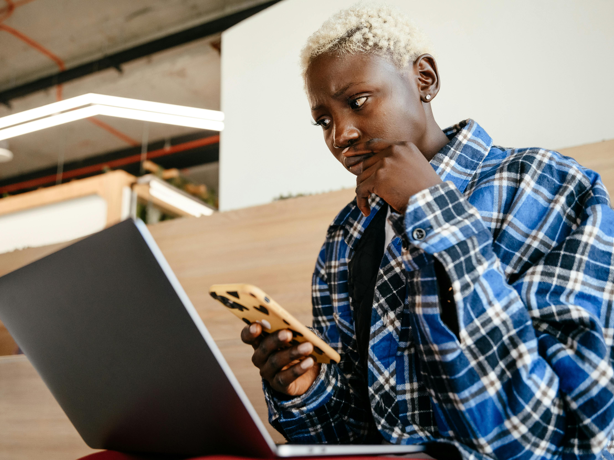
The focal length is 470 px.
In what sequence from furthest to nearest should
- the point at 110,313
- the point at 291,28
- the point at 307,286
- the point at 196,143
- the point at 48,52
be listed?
the point at 196,143, the point at 48,52, the point at 291,28, the point at 307,286, the point at 110,313

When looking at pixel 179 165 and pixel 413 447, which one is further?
pixel 179 165

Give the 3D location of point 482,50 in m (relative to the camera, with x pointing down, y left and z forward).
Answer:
(-0.78, -0.76, 2.02)

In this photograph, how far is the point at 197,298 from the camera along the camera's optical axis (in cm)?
188

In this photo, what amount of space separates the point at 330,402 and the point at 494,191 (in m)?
0.48

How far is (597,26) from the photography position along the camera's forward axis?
1780 mm

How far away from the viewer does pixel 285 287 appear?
5.52 feet

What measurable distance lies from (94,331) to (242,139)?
233 cm

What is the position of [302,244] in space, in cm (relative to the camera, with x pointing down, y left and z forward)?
(5, 2, 169)

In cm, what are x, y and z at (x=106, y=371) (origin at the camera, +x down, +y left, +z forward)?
(18, 26, 61)

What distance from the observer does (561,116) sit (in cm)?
177

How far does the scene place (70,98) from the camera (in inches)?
109

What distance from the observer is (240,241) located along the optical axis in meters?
1.84

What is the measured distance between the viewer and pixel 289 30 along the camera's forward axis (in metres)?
2.77

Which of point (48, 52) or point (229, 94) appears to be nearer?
point (229, 94)

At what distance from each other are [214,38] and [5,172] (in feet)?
16.4

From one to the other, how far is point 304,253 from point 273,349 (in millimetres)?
999

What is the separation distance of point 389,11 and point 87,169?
21.1 feet

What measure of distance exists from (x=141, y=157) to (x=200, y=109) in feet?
12.6

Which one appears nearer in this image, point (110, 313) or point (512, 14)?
point (110, 313)

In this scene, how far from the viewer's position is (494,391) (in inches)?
22.3

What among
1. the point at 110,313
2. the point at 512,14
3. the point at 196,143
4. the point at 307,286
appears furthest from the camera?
the point at 196,143

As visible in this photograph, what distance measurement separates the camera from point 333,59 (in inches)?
34.5
